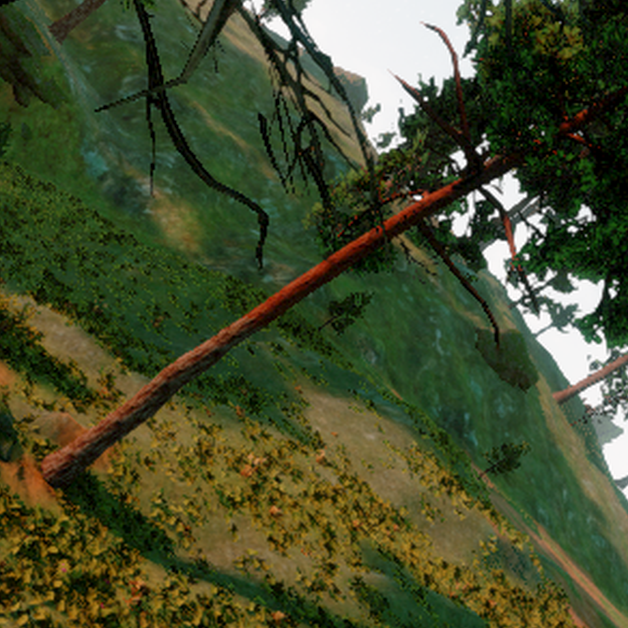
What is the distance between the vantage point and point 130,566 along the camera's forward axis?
1490 cm

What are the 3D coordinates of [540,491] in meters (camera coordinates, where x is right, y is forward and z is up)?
(15.90, 53.75, -13.08)

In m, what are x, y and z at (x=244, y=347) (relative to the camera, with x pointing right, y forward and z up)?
(-3.39, 31.77, -1.58)

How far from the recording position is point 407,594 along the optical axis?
67.5 feet

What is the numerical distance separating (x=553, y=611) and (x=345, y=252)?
22994 mm

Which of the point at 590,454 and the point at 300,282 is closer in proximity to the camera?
the point at 300,282

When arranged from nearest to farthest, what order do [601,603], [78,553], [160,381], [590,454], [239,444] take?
[78,553] → [160,381] → [239,444] → [601,603] → [590,454]

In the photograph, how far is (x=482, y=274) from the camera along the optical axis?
7180cm

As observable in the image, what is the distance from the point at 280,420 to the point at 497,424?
3073cm

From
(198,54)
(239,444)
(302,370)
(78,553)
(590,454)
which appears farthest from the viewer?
(590,454)

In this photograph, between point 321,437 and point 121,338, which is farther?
point 321,437

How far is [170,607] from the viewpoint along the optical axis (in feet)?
47.0

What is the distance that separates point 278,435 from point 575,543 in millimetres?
36026

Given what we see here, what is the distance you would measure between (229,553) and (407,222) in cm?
963

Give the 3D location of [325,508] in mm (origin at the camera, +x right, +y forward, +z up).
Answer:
(247, 22573, -6358)

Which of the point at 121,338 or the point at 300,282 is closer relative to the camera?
the point at 300,282

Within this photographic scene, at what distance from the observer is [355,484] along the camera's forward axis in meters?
25.8

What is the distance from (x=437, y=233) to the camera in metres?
17.2

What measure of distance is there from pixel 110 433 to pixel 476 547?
18.1 metres

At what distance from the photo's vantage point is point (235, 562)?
17624 mm

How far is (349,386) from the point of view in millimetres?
34043

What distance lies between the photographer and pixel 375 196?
27.5 ft

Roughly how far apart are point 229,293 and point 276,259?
344 inches
